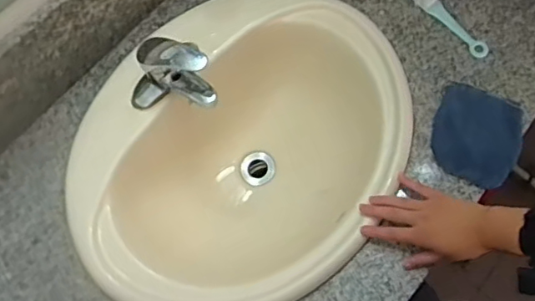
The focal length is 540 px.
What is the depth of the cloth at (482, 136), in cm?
80.2
